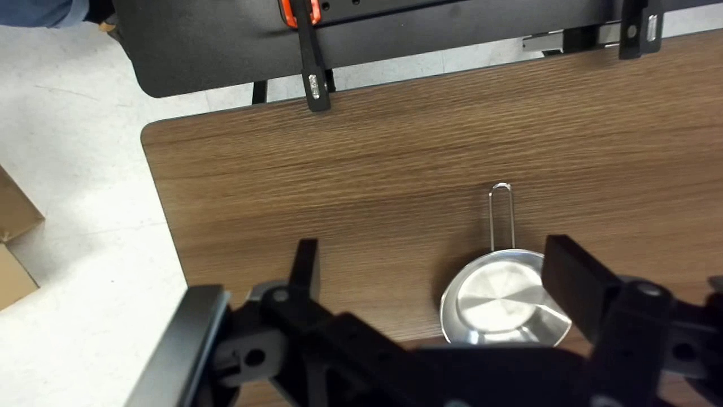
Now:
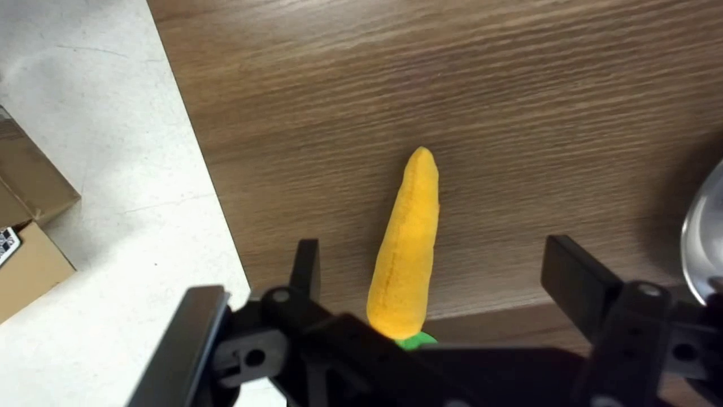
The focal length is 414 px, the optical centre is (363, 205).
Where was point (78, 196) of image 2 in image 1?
[42, 218]
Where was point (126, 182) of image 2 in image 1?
[89, 207]
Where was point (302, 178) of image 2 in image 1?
[238, 268]
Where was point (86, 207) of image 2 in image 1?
[49, 228]
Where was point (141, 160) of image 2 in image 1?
[105, 189]
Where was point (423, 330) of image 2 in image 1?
hidden
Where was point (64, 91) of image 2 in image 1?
[36, 125]
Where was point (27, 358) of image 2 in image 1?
out of view
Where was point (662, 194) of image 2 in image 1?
[438, 286]
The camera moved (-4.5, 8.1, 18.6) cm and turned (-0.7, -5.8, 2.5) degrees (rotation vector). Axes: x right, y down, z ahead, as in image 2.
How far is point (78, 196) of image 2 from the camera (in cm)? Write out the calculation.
In image 1: (42, 218)
Lens distortion: small
With the camera's turn undone = (42, 218) rotated by (0.7, 5.8, -2.5) degrees = (105, 224)
Disparity in y = 224 - 196 = 28 px
Pixels from centre = 224 - 205 = 19 px
Depth = (focal length × move down - pixels from centre × move ahead) / disparity = (414 × 8.1 - 19 × 18.6) / 28 = (3353.4 - 353.4) / 28 = 3000 / 28 = 107.1 cm
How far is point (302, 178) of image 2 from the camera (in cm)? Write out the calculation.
In image 1: (238, 268)
Lens distortion: small
With the camera's turn undone = (238, 268) rotated by (0.7, 5.8, -2.5) degrees = (285, 266)
Disparity in y = 266 - 178 = 88 px
Pixels from centre = 266 - 205 = 61 px
Depth = (focal length × move down - pixels from centre × move ahead) / disparity = (414 × 8.1 - 61 × 18.6) / 88 = (3353.4 - 1134.6) / 88 = 2218.8 / 88 = 25.2 cm
